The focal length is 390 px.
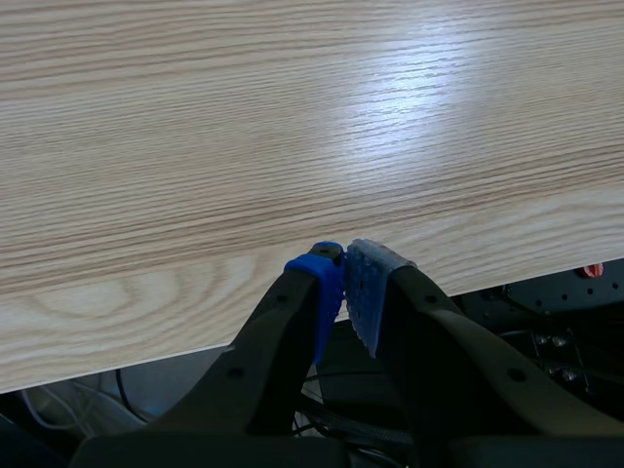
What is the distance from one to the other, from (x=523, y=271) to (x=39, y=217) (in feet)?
0.689

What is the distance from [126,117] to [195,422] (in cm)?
15.4

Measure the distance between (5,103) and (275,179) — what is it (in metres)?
0.122

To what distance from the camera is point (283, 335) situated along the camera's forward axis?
7.8cm

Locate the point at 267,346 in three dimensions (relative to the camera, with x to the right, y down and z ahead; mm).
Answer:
(-9, 20, 74)

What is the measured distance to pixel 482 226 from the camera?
173 mm

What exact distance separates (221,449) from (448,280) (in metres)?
0.142

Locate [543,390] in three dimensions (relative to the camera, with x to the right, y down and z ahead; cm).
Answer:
(3.8, 2.4, 6.2)

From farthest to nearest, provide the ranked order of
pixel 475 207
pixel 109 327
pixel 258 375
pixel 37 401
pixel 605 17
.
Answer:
1. pixel 37 401
2. pixel 605 17
3. pixel 475 207
4. pixel 109 327
5. pixel 258 375

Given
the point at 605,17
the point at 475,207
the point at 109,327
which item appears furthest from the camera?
the point at 605,17

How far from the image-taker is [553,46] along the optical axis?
19.5 centimetres

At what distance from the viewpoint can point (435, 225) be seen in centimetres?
17.2

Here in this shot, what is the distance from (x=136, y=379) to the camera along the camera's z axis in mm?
827

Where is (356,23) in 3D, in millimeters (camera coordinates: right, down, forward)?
(20, -108, 187)

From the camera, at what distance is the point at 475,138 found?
0.181m

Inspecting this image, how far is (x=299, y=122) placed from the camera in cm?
17.5

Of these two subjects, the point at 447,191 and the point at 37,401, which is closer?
the point at 447,191

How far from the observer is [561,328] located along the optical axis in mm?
354

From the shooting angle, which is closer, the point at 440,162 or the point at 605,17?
the point at 440,162

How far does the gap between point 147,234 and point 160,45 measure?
0.296 ft

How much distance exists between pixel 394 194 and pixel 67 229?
0.140 meters

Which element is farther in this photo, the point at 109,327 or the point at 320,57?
the point at 320,57

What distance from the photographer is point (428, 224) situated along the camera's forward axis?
0.171 metres
